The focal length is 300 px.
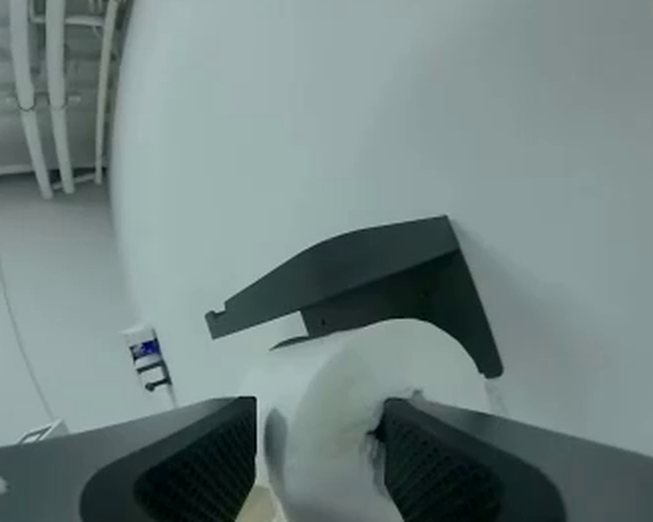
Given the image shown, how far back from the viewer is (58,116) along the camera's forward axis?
3.666 ft

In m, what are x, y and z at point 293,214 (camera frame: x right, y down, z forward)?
(-0.028, -0.040, 0.256)

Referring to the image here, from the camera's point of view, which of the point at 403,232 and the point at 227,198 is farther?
the point at 227,198

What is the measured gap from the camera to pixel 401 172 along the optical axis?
0.17 meters

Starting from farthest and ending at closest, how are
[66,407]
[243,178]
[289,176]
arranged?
[66,407] → [243,178] → [289,176]

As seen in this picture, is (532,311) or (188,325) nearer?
(532,311)

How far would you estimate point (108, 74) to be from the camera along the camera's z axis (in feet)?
3.50

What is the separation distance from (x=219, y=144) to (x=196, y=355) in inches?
18.36

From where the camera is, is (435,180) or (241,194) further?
(241,194)

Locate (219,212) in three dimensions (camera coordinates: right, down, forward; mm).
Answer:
(-137, -62, 370)

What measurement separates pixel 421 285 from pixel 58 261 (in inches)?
84.76

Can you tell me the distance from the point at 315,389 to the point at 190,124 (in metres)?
0.45

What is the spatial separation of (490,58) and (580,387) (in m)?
0.16

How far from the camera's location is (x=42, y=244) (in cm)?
144.7

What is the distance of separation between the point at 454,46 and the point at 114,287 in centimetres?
211.1

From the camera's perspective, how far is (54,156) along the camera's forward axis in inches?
56.13

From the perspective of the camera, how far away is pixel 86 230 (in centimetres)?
165.9

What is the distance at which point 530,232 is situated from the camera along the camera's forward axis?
0.408 ft

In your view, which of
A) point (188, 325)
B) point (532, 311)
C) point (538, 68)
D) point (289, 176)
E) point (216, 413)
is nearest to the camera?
point (216, 413)

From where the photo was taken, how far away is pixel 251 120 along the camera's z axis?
27.5 cm

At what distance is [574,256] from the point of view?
111mm

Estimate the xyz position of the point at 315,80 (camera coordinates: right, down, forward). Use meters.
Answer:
(-0.008, -0.132, 0.199)
